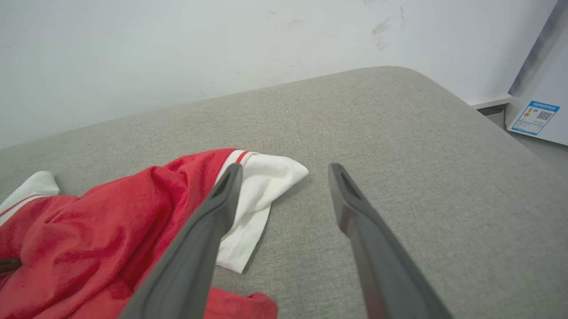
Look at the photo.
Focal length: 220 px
Q1. From the camera, how far is point column 73, row 292?
A) 14.4 centimeters
B) 8.4 centimeters
C) 24.7 centimeters
A1. A

Q2. In the actual world, point column 73, row 292 is how far from point column 430, row 49?
A) 41.4 centimeters
B) 10.7 centimeters
C) 21.0 centimeters
D) 81.5 centimeters
A2. D

Q3. What depth does the camera see point column 403, row 267 at?
A) 6.2 centimeters
B) 10.5 centimeters
A3. A

